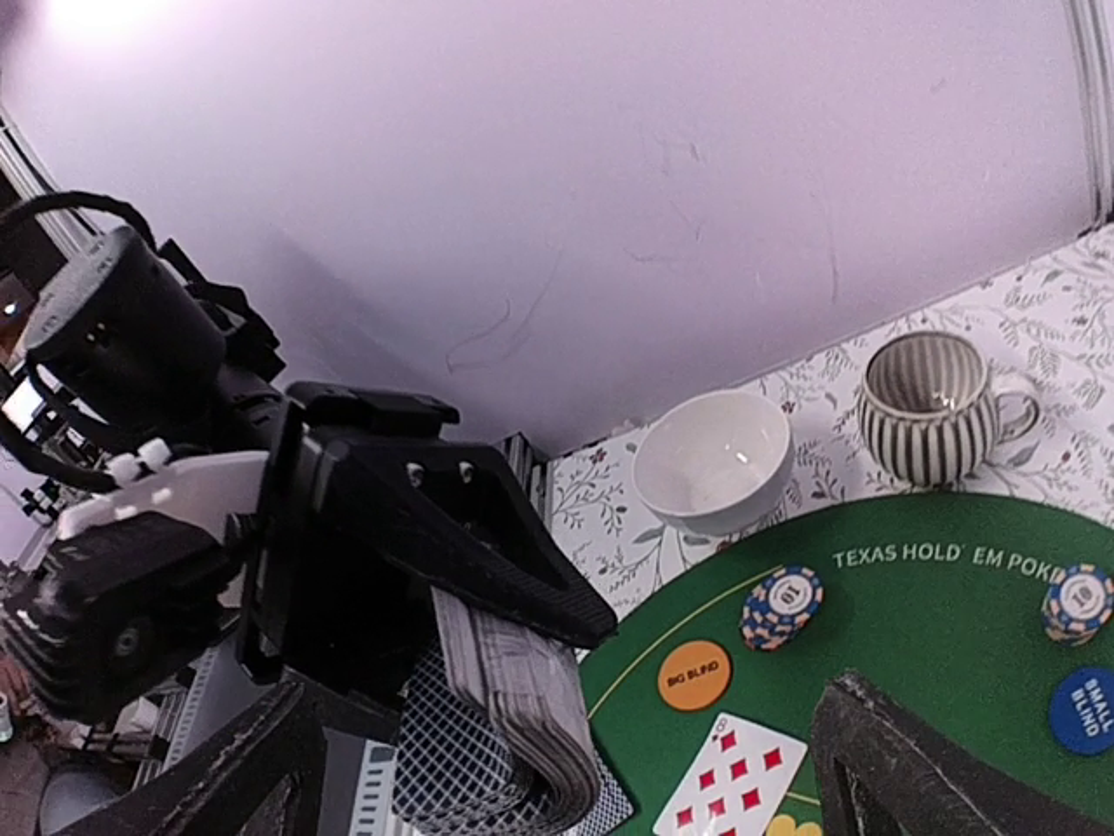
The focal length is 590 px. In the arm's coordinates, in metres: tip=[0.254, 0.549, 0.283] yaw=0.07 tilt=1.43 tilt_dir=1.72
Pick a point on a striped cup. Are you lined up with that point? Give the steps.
Striped cup: pixel (930, 444)
Where the gripper would land if it went straight down: (584, 731)
Offset right in the picture: about 0.154 m
Offset up in the picture: about 0.200 m
Picture right, in the arm's axes = (cos(yaw), sin(yaw)) = (cos(0.07), sin(0.07)) = (0.998, 0.070)
Picture up, in the arm's axes = (-sin(yaw), cos(yaw)) = (-0.070, 0.998)
Move = offset right * picture right + offset up * picture up = 0.154 * (0.998, 0.070) + 0.200 * (-0.070, 0.998) = (0.140, 0.210) m
Goal = tip + move = (0.254, 0.549) + (0.140, 0.210) = (0.394, 0.759) m
Distance to move = sqrt(0.140^2 + 0.210^2) = 0.252 m
Lined up (within 0.02 m)? 0.252 >= 0.02, so no
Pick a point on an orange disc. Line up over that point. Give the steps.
Orange disc: pixel (693, 678)
Where the gripper would land if it went straight down: (584, 731)
Offset right in the picture: about -0.037 m, ignoring height (the point only appears right of the landing spot because of the viewpoint)
Offset up in the picture: about 0.142 m
Picture right, in the arm's axes = (cos(yaw), sin(yaw)) = (cos(0.07), sin(0.07)) = (0.998, 0.070)
Picture up, in the arm's axes = (-sin(yaw), cos(yaw)) = (-0.070, 0.998)
Move = offset right * picture right + offset up * picture up = -0.037 * (0.998, 0.070) + 0.142 * (-0.070, 0.998) = (-0.047, 0.139) m
Goal = tip + move = (0.254, 0.549) + (-0.047, 0.139) = (0.207, 0.688) m
Distance to move = sqrt((-0.047)^2 + 0.139^2) = 0.147 m
Lined up before moving (within 0.02 m)? 0.147 >= 0.02, so no
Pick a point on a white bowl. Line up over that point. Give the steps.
White bowl: pixel (714, 462)
Where the gripper would land if it went straight down: (584, 731)
Offset right in the picture: about 0.018 m
Offset up in the picture: about 0.295 m
Picture right, in the arm's axes = (cos(yaw), sin(yaw)) = (cos(0.07), sin(0.07)) = (0.998, 0.070)
Picture up, in the arm's axes = (-sin(yaw), cos(yaw)) = (-0.070, 0.998)
Move = offset right * picture right + offset up * picture up = 0.018 * (0.998, 0.070) + 0.295 * (-0.070, 0.998) = (-0.003, 0.296) m
Goal = tip + move = (0.254, 0.549) + (-0.003, 0.296) = (0.251, 0.845) m
Distance to move = sqrt((-0.003)^2 + 0.296^2) = 0.296 m
Lined up before moving (within 0.02 m)? 0.296 >= 0.02, so no
